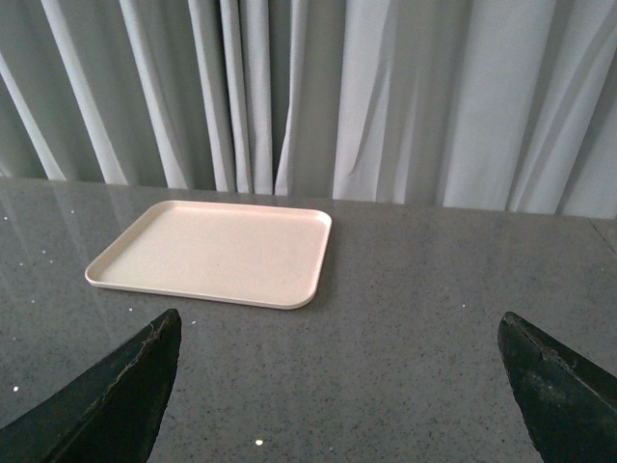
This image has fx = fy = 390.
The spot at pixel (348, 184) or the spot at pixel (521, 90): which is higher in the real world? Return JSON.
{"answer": "spot at pixel (521, 90)"}
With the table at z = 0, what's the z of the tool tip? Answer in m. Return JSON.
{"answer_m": 0.240}
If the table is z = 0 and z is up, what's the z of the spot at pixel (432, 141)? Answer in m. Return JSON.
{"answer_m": 0.114}
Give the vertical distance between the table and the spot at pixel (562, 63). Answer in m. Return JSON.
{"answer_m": 0.237}
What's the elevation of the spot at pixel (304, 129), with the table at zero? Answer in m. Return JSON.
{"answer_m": 0.127}
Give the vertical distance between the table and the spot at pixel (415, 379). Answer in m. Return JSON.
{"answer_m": 0.000}
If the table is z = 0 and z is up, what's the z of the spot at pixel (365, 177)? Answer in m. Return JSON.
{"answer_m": 0.053}
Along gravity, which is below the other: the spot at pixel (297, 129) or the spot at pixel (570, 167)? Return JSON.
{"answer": "spot at pixel (570, 167)"}
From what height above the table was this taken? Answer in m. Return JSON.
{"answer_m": 0.312}
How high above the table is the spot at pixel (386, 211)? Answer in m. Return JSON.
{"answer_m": 0.000}
